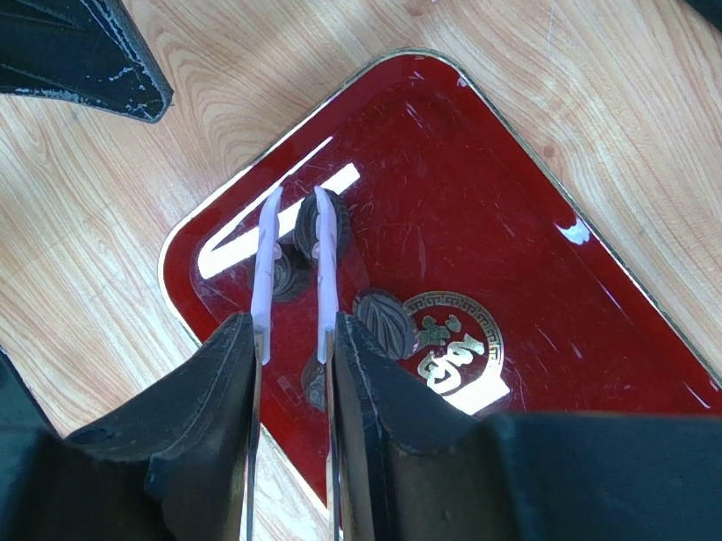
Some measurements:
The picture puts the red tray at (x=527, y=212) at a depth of 26.3 cm.
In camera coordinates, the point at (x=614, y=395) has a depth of 26.5 cm.
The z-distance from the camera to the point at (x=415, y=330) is 25.9 cm.
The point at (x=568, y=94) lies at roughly 26.2 cm from the camera.
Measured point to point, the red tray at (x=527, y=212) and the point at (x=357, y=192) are 7.6 cm apart.
